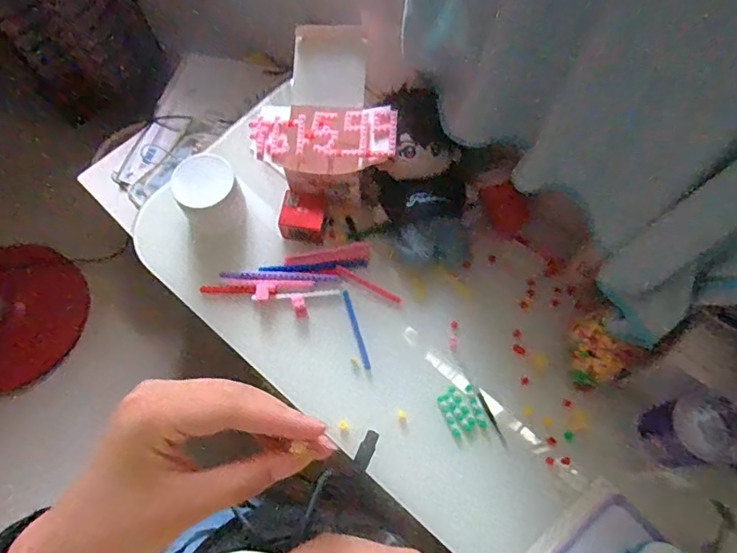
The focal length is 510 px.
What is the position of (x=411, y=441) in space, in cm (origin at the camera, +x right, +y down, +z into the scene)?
(4.9, 18.8, 57.9)

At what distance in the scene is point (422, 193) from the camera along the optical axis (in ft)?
2.070

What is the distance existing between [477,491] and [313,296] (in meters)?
0.292

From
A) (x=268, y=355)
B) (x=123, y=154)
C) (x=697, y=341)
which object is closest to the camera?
(x=697, y=341)

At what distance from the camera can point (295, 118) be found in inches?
24.40

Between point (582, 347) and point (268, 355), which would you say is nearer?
point (582, 347)

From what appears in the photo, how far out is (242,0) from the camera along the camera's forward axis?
1.020 meters

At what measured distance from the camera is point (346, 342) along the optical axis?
62.1cm

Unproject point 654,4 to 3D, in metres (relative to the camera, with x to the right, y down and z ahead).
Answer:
(0.264, -0.251, 0.473)

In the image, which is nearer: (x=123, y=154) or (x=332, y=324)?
(x=332, y=324)

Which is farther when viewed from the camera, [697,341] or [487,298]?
[487,298]

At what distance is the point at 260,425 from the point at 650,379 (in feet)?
1.482

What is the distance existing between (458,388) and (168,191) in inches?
16.85

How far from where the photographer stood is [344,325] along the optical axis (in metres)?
0.628

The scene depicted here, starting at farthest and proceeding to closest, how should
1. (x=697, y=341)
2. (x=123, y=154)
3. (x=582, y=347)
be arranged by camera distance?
(x=123, y=154)
(x=582, y=347)
(x=697, y=341)

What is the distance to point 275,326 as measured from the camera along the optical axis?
62.9cm

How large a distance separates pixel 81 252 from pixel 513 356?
2.285ft

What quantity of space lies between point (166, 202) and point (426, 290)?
345 mm

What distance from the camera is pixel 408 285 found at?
634 mm

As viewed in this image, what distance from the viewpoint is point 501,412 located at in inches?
22.97

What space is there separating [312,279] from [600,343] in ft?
1.114

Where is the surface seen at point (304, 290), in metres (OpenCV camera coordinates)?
(-0.079, 0.017, 0.635)

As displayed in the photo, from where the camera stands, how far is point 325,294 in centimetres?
63.8
